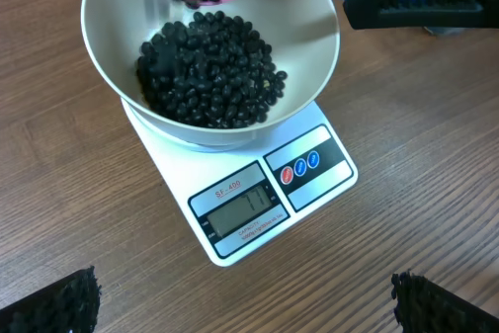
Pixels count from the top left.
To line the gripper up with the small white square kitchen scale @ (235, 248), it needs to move 0.015 meters to the left.
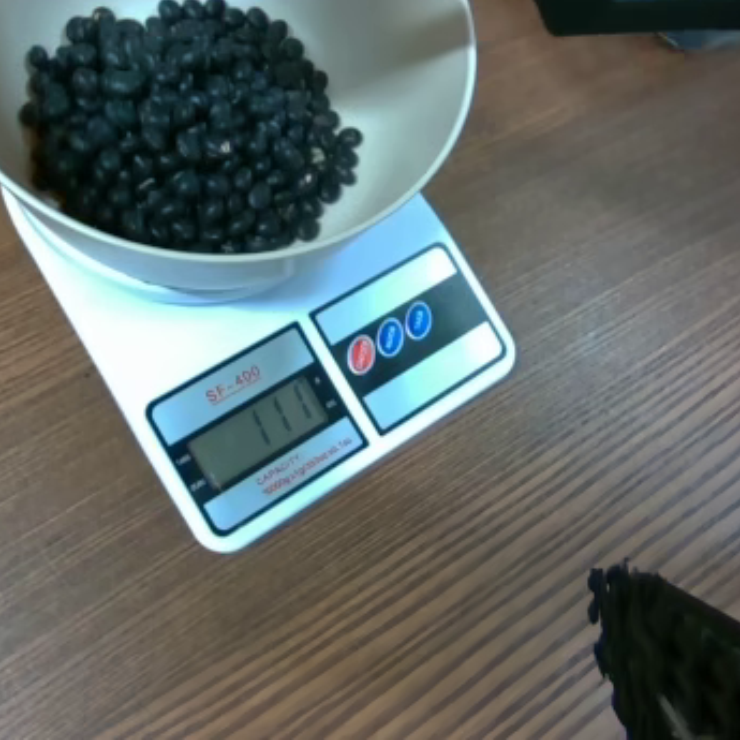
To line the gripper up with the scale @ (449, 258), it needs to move 0.066 meters to the right.
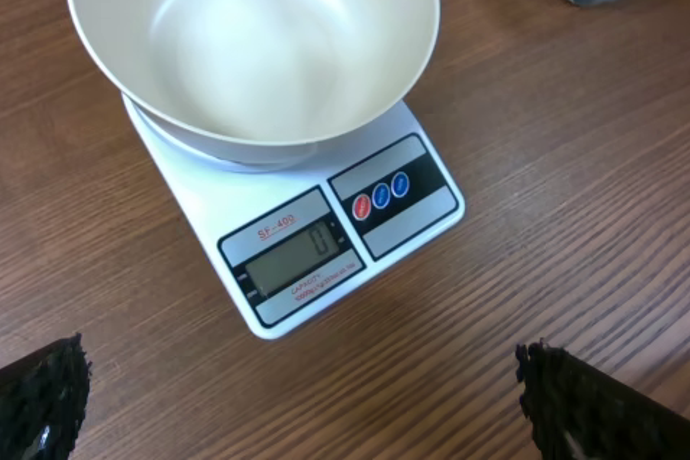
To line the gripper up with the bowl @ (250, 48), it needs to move 0.038 meters to the left.
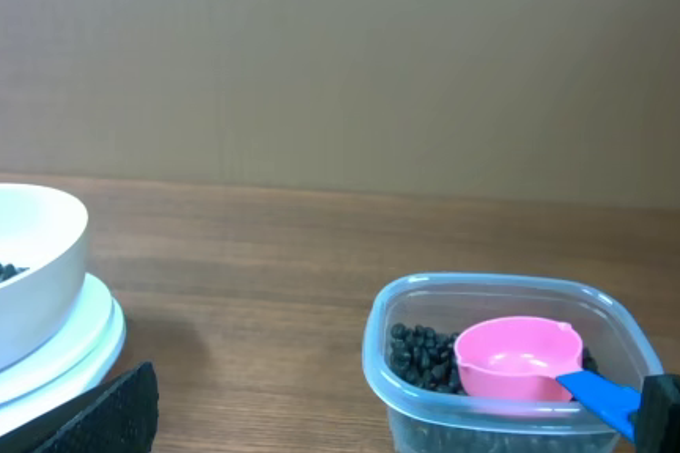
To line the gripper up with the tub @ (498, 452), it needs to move 0.047 meters to the right.
